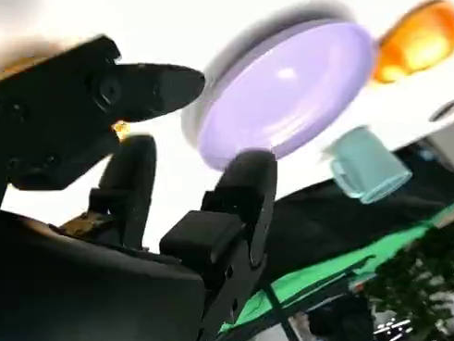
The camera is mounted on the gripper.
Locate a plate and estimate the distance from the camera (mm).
(287, 88), 364 mm
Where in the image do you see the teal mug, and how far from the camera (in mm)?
(363, 163), 527 mm
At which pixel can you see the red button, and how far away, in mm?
red button not found
